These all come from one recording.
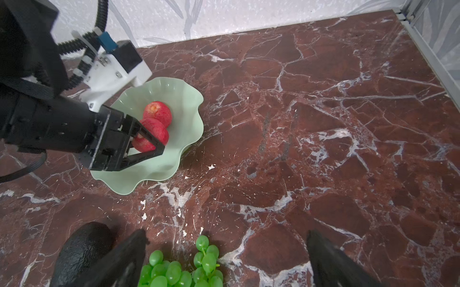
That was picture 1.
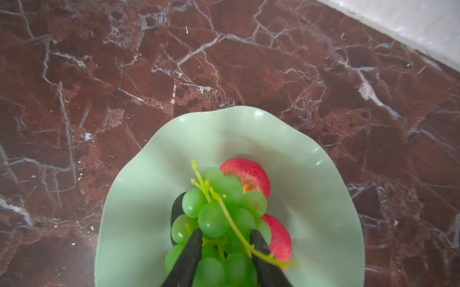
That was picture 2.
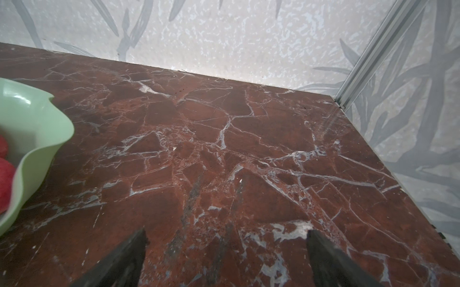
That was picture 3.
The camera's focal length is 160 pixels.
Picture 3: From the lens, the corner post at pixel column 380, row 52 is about 14.3 inches away.
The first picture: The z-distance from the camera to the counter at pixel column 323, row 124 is 11.7 inches.
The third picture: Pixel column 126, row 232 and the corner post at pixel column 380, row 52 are 22.1 inches apart.
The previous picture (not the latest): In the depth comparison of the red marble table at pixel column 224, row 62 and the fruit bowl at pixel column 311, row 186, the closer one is the fruit bowl.
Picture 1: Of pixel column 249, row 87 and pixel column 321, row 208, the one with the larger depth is pixel column 249, row 87.
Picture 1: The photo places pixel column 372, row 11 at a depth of 17.0 inches.
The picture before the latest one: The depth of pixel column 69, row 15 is 10.0 inches.
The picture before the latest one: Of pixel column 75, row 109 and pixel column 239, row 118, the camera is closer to pixel column 239, row 118.
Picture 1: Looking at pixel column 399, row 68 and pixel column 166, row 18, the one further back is pixel column 166, row 18.
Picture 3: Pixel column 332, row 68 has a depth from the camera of 16.5 inches.
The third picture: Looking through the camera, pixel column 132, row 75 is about 13.9 inches away.
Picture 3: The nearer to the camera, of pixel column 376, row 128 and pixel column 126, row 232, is pixel column 126, row 232.
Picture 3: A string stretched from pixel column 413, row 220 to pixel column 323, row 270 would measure 9.3 inches.
